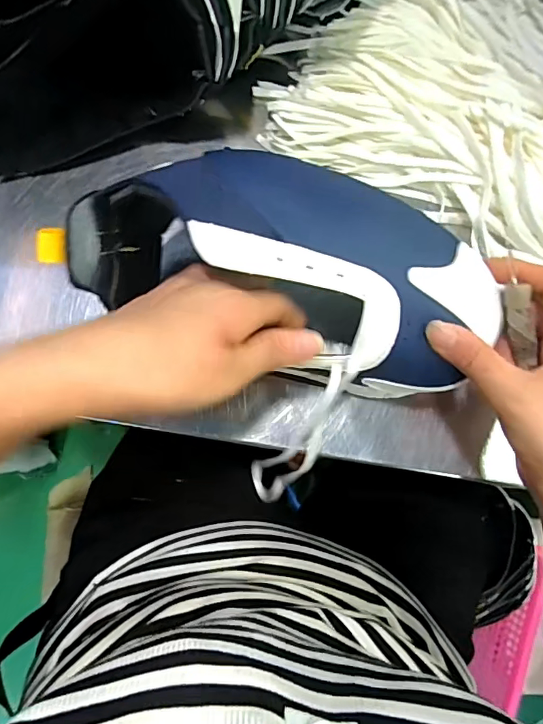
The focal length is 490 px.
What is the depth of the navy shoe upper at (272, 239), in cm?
29.2
